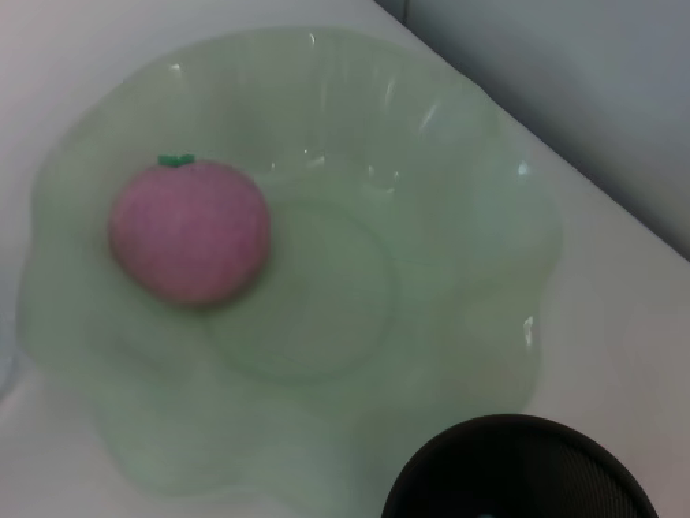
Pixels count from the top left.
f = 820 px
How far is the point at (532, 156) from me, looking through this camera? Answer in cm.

Depth: 41.0 centimetres.

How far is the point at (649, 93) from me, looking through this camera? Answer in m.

The point at (649, 93) sits about 0.358 metres away.

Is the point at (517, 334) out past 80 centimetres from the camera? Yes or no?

No

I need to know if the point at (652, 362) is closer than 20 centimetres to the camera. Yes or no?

No

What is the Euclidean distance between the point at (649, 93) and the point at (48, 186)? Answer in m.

Roughly 0.257 metres.

